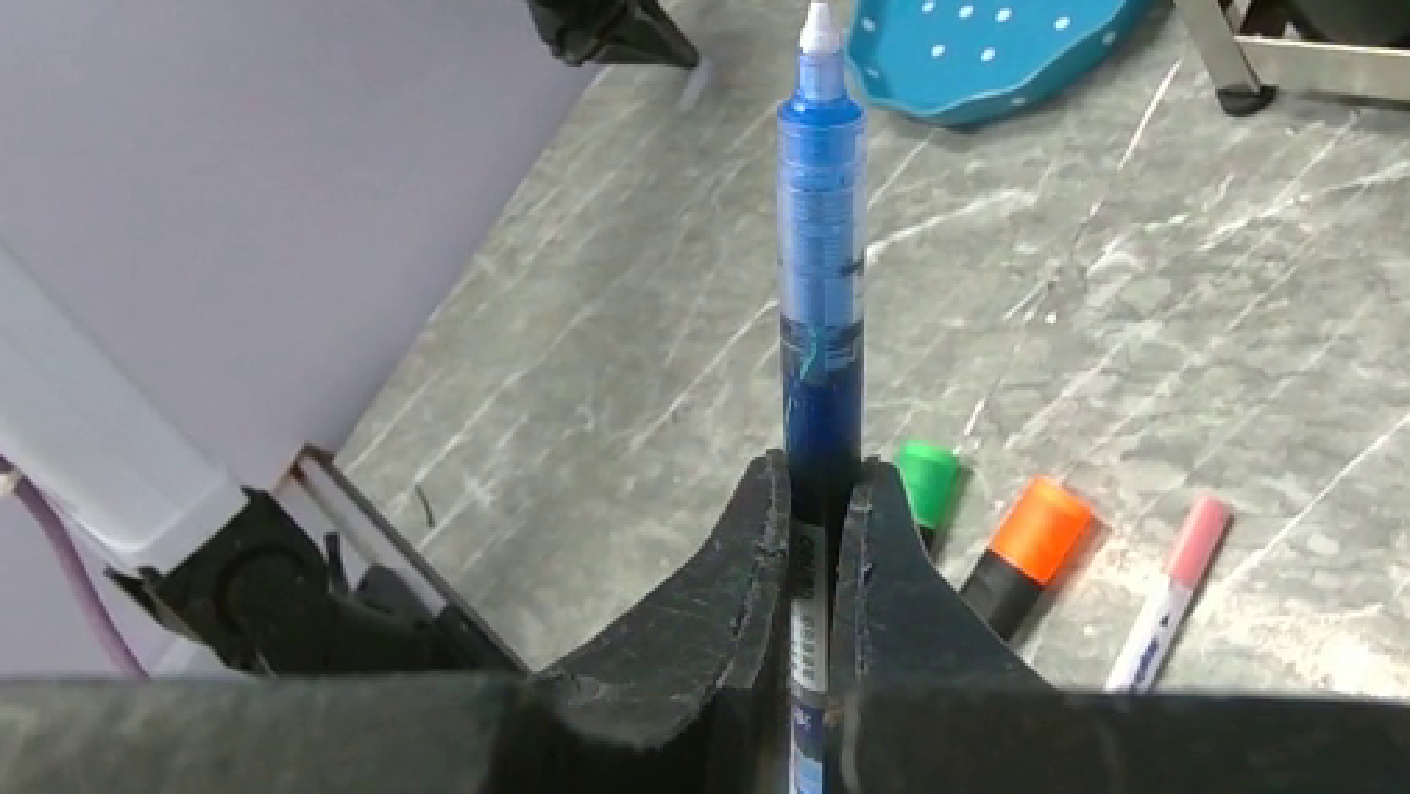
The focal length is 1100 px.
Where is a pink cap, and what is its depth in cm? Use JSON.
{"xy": [1199, 536], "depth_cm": 36.5}
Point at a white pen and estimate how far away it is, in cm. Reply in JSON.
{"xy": [1138, 664], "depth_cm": 35.6}
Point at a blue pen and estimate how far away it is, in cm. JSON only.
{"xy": [823, 160], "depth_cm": 11.2}
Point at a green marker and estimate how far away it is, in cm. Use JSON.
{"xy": [929, 466], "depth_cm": 43.9}
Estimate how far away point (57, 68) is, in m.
0.656
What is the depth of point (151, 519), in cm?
46.9
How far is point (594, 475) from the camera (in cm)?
59.3
